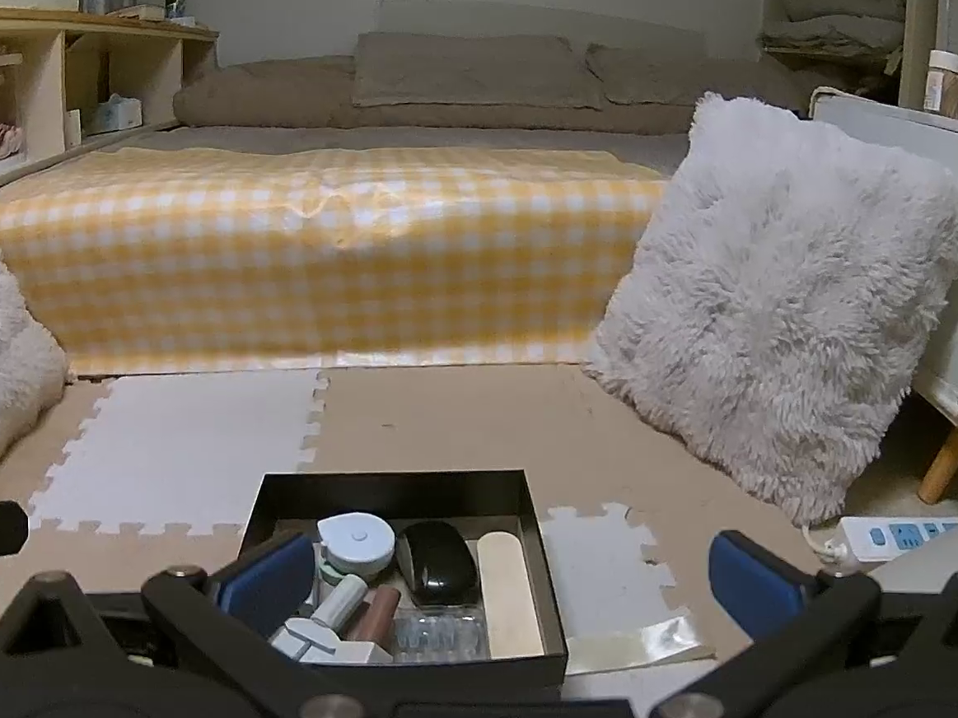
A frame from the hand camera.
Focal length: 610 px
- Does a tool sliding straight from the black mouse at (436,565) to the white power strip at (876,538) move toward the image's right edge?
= yes
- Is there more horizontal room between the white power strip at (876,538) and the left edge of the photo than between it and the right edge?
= yes
